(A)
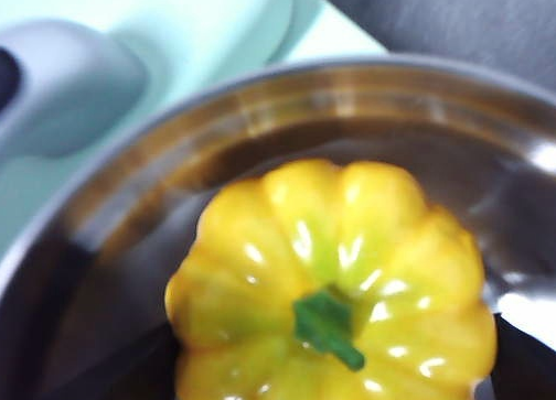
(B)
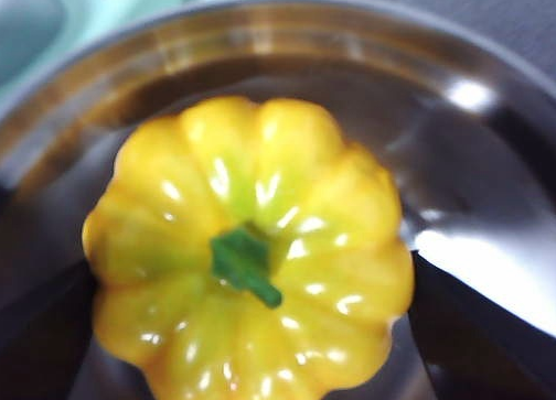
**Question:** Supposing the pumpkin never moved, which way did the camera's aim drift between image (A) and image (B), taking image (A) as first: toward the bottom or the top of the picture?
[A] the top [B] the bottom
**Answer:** B

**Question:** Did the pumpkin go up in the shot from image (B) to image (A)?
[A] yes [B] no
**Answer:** B

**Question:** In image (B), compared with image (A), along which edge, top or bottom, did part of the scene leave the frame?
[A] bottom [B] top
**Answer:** B

